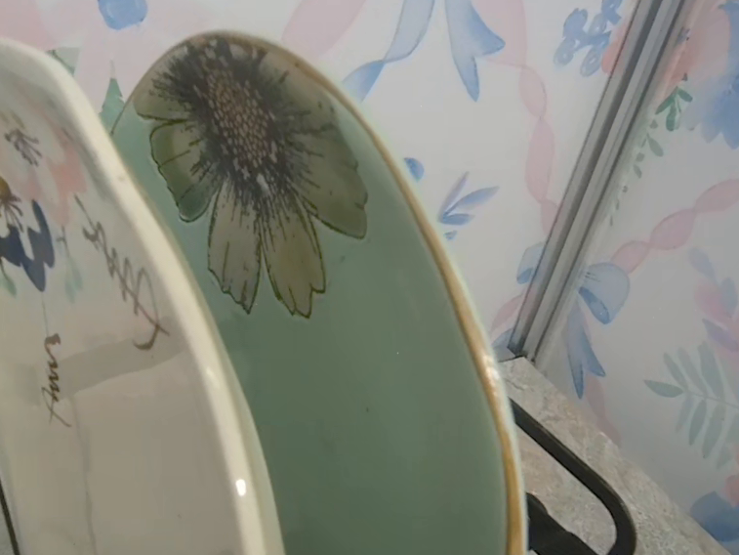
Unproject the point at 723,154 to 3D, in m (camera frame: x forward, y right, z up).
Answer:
(0.631, 0.309, 0.097)

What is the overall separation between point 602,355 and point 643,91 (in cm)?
25.9

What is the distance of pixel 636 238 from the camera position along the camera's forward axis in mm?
708

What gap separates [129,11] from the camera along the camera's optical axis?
1.361 feet

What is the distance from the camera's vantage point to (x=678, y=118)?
661 mm

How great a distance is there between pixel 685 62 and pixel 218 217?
1.933 feet

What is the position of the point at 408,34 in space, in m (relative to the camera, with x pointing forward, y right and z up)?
(0.537, 0.026, 0.174)

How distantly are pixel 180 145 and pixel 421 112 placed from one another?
40.9 centimetres

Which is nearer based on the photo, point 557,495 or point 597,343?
point 557,495

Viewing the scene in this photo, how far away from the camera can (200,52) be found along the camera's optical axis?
17.0 cm

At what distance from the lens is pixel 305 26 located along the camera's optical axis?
1.593 ft

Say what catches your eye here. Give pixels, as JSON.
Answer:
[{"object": "pale green plate", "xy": [354, 399]}, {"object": "cream plate", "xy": [91, 399]}]

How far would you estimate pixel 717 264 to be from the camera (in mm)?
643

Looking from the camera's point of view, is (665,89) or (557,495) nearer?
(557,495)

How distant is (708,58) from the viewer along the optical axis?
63.6cm

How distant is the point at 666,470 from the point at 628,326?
0.14 metres

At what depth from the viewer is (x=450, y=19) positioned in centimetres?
55.0
